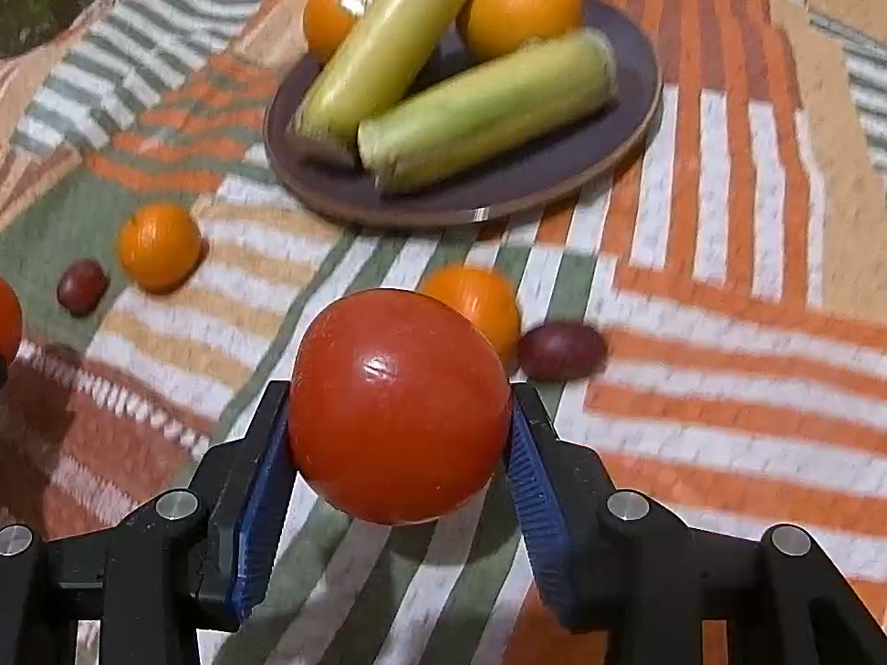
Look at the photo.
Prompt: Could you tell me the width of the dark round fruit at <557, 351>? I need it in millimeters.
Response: 18 millimeters

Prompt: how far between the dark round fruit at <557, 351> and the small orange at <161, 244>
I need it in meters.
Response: 0.160 meters

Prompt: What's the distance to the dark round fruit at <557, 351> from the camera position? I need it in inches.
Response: 6.3 inches

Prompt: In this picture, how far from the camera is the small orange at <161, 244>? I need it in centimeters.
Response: 22.0 centimeters

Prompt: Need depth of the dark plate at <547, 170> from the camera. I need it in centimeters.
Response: 21.4 centimeters

